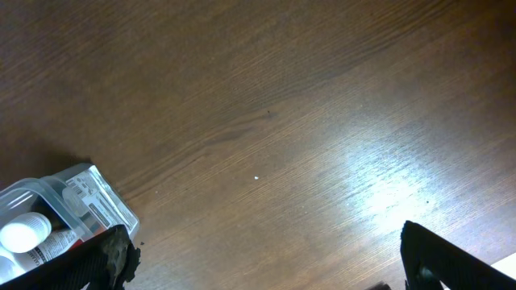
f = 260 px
How close are the fingertips to the white cap near 26,230, distance-wise, in inches? about 9.3 inches
